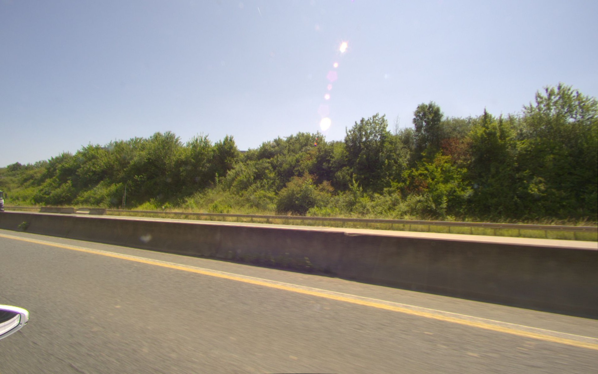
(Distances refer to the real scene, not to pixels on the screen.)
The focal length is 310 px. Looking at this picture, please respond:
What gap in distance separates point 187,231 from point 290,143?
36.9 metres

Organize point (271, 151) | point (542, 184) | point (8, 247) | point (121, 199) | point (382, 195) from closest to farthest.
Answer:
point (8, 247), point (542, 184), point (382, 195), point (271, 151), point (121, 199)

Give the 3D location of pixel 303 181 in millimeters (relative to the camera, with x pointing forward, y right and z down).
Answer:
(33172, 448, -1162)

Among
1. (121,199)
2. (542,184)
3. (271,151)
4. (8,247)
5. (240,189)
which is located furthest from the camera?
(121,199)

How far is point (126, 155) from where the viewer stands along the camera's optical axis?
61.9 metres

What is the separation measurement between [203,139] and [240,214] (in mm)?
22187

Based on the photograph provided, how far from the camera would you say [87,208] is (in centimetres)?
4686

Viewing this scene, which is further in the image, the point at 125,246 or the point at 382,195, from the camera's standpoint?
the point at 382,195

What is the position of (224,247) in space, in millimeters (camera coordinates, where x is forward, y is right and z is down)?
(7601, -1859, 1312)

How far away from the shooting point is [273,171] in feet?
133

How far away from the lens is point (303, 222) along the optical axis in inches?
1085

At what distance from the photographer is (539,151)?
24.3 meters

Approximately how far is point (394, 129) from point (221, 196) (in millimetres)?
24166

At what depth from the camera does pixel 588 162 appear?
22.3 meters

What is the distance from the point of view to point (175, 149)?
5141cm

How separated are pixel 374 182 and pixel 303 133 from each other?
16.8 metres

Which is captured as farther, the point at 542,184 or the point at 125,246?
the point at 542,184

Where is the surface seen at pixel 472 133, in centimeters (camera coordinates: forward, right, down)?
(2755, 1565, -508)

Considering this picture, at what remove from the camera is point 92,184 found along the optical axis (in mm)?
61449

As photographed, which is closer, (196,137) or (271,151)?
(271,151)

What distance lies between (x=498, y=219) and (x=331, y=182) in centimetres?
1665

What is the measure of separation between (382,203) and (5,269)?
85.3ft

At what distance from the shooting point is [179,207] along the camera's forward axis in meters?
42.9
